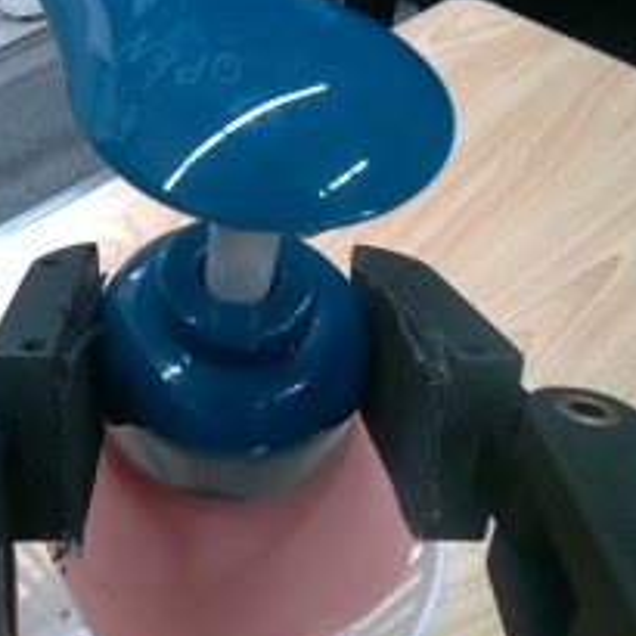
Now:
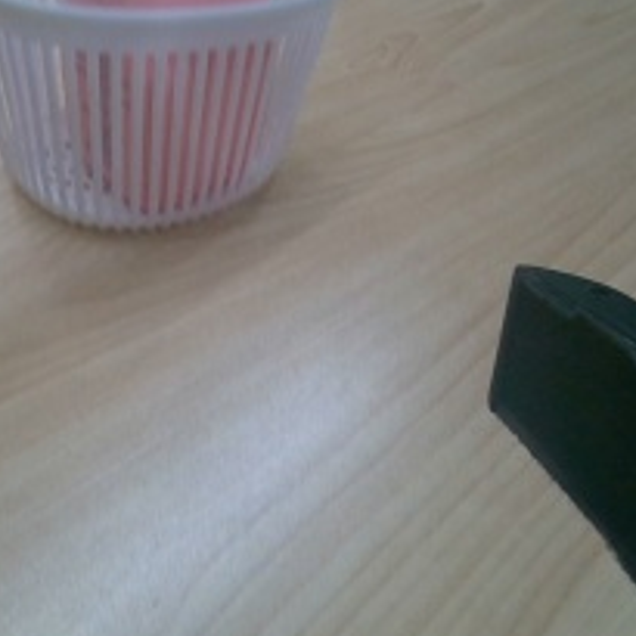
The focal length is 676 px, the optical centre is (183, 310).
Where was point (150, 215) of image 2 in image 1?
out of view
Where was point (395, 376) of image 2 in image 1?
out of view
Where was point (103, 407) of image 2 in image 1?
out of view
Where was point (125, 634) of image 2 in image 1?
out of view
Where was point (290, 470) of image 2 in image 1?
out of view
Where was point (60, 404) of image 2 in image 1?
out of view
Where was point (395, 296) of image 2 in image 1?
out of view
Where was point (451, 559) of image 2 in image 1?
out of view
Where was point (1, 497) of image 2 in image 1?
out of view
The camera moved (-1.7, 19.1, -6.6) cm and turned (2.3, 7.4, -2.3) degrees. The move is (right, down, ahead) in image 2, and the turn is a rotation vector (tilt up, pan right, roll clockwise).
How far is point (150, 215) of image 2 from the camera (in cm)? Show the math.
Same point in image 1: out of view, so can't triangulate
Estimated depth ≈ 26.3 cm
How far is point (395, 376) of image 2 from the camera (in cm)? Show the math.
Same point in image 1: out of view, so can't triangulate
Estimated depth ≈ 23.8 cm
